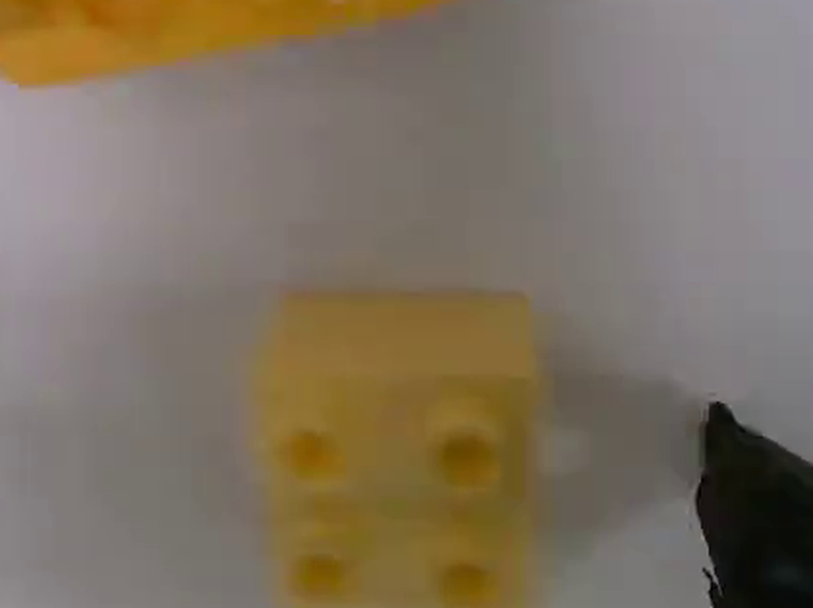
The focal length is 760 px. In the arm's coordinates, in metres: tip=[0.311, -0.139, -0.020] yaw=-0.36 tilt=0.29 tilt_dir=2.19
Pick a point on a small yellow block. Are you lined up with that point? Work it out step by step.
Small yellow block: at (400, 477)
Spot straight below the gripper: (335, 470)
Error right in the image ≈ 0.009 m
Error up in the image ≈ 0.007 m
Image right, in the arm's axes = (cos(yaw), sin(yaw)) = (cos(-0.36), sin(-0.36)) = (0.936, -0.352)
Image up, in the arm's axes = (-sin(yaw), cos(yaw)) = (0.352, 0.936)
Move = error right · image right + error up · image up = 0.009 · (0.936, -0.352) + 0.007 · (0.352, 0.936) = (0.011, 0.003) m
Target = tip + move = (0.311, -0.139) + (0.011, 0.003) = (0.322, -0.136) m
Distance to move = √(0.011² + 0.003²) = 0.011 m
Lined up (within 0.02 m)? 0.011 < 0.02, so yes
